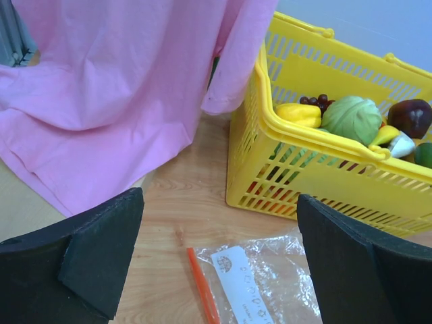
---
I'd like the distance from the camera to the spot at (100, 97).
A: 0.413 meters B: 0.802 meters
A
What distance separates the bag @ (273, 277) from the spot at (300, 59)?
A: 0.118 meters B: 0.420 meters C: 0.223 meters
B
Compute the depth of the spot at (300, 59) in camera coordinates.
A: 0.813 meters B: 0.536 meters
B
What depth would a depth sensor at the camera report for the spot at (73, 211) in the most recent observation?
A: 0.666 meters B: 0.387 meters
B
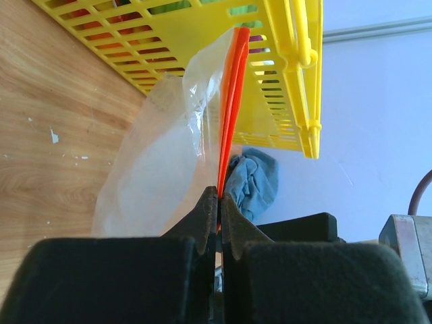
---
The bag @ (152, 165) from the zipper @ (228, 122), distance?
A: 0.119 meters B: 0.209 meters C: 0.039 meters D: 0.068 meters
D
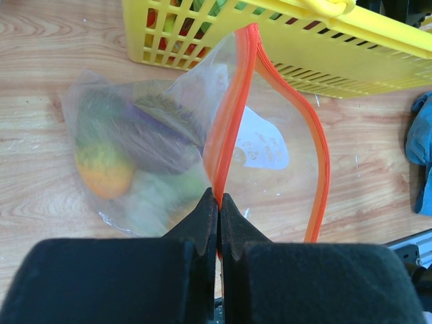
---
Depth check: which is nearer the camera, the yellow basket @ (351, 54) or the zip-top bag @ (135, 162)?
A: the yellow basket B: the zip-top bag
A
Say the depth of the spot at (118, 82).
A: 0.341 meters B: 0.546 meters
A
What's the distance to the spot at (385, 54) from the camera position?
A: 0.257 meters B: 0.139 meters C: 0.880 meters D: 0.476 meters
A
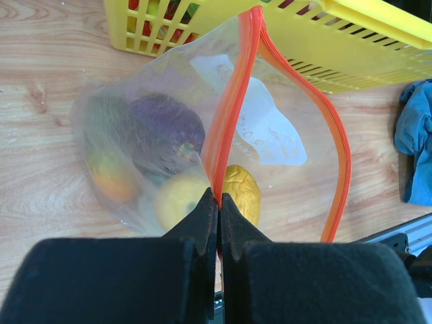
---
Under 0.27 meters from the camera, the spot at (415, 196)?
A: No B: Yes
A
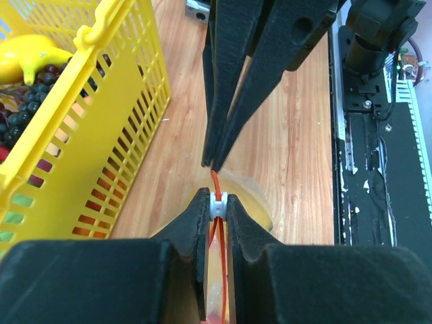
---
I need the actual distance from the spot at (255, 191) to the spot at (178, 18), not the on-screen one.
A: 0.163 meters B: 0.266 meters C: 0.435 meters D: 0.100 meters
C
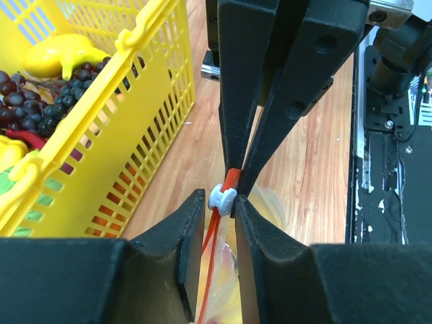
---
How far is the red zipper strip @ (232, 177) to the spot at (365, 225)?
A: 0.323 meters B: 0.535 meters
A
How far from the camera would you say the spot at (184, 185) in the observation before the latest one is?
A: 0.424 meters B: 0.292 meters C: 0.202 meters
A
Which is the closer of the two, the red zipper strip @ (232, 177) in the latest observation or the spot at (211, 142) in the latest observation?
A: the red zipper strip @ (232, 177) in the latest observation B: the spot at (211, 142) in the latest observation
A
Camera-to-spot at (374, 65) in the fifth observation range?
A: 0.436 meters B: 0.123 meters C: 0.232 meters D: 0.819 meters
A
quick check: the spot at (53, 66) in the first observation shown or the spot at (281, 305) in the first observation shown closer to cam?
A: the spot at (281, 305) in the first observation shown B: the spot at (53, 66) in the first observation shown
A
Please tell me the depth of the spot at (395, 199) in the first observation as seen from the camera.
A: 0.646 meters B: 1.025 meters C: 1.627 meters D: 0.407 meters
D
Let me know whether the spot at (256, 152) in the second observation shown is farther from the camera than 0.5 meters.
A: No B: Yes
B
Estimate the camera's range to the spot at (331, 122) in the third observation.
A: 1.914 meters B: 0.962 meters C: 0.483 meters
C
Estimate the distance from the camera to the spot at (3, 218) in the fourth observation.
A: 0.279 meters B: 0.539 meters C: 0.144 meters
A
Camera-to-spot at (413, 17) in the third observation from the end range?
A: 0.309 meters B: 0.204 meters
B
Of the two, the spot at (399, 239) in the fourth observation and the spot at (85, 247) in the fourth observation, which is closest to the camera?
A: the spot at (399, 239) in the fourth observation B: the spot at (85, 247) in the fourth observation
B
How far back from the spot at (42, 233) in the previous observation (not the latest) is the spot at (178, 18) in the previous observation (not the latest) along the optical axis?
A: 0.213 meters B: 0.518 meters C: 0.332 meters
C
